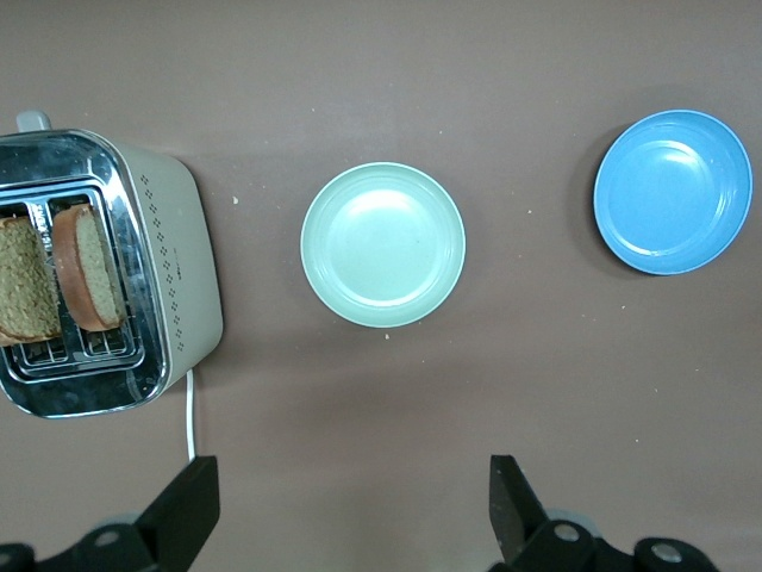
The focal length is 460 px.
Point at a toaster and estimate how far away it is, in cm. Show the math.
Position in the image: (141, 191)
Edges: (111, 142), (111, 411)
Size in the image = 411 − 142 = 269 px
Real size ≈ 23.7 cm
Depth = focal length × real size ÷ size in the image = 460 × 23.7 ÷ 269 = 40.5 cm
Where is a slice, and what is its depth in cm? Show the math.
Position in the image: (86, 271)
Edges: (68, 210), (102, 330)
Size in the image = √((102 − 68)² + (330 − 210)²) = 125 px
Real size ≈ 9.9 cm
Depth = focal length × real size ÷ size in the image = 460 × 9.9 ÷ 125 = 36.4 cm
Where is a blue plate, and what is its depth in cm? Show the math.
Position in the image: (673, 184)
Edges: (613, 251), (732, 132)
Size in the image = √((732 − 613)² + (251 − 132)²) = 168 px
Real size ≈ 19.6 cm
Depth = focal length × real size ÷ size in the image = 460 × 19.6 ÷ 168 = 53.7 cm
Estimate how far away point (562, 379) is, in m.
0.615
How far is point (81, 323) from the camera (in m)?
0.364
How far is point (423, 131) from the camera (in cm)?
55.9
